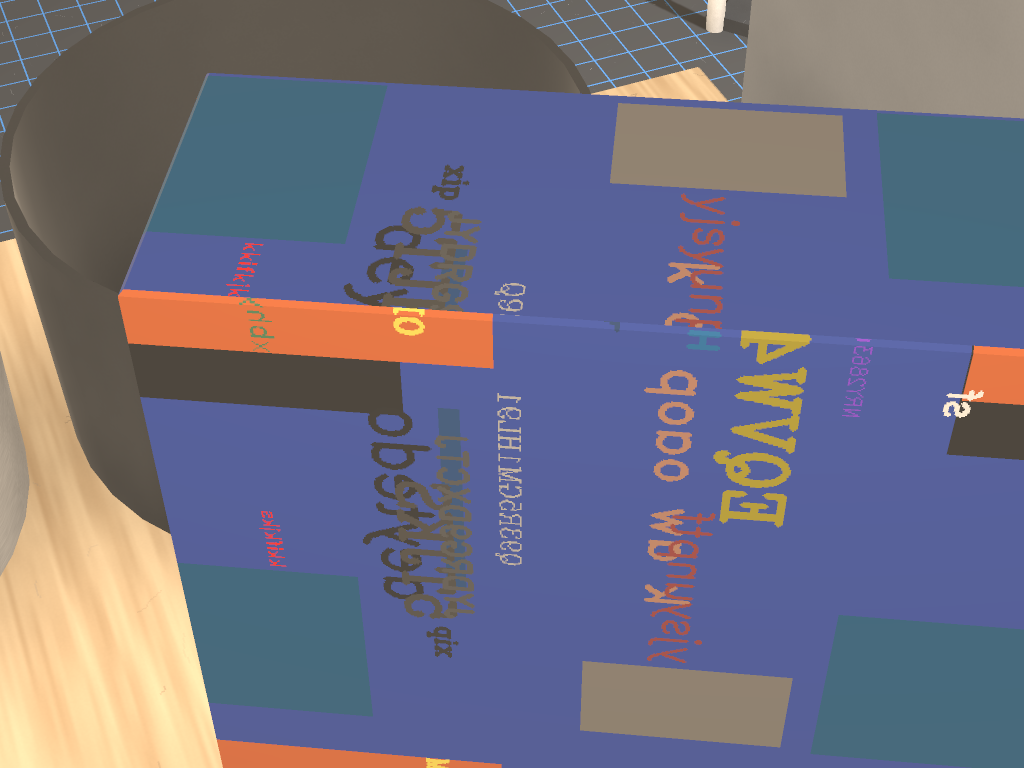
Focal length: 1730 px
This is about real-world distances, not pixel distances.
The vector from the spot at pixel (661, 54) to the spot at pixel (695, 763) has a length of 1.571 meters.
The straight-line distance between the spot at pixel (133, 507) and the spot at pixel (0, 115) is 1.358 meters.
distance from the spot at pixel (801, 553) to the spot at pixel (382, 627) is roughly 0.078 meters
